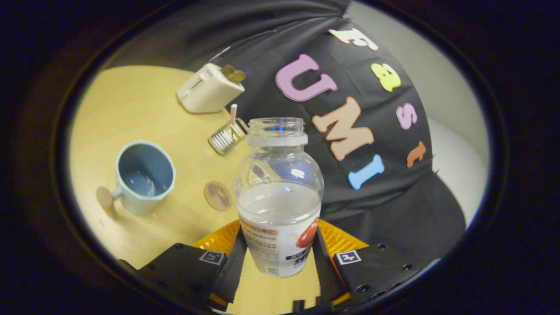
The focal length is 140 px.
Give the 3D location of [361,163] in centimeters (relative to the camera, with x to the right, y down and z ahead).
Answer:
(49.0, 0.6, 81.4)

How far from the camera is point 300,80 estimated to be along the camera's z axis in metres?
0.658

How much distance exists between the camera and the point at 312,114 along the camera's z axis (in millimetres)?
722

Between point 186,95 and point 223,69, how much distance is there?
6.30 inches

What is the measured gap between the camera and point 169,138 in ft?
0.847

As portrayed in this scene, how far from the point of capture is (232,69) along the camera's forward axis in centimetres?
36.1

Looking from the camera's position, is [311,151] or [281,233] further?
[311,151]

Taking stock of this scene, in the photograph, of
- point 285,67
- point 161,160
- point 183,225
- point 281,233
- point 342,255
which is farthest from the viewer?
point 285,67

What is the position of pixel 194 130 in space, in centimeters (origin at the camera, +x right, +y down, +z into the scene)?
(-26.0, -11.0, 35.2)

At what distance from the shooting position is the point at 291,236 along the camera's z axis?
0.283 ft

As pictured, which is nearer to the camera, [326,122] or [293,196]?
[293,196]

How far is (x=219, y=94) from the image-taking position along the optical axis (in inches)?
14.11

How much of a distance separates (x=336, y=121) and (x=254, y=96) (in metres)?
0.480

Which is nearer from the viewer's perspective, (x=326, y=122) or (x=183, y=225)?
(x=183, y=225)

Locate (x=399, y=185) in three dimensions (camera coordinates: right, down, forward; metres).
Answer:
(0.912, 0.205, 0.846)

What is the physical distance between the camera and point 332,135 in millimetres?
758

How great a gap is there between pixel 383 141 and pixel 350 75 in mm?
525

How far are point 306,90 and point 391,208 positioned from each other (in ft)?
3.697

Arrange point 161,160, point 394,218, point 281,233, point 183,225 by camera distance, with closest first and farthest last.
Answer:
point 281,233
point 161,160
point 183,225
point 394,218

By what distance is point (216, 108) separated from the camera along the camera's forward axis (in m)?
0.460

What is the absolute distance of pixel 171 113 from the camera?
29.1 centimetres

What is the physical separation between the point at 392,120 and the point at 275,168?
1013 millimetres

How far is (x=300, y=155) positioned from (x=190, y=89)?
42.0cm
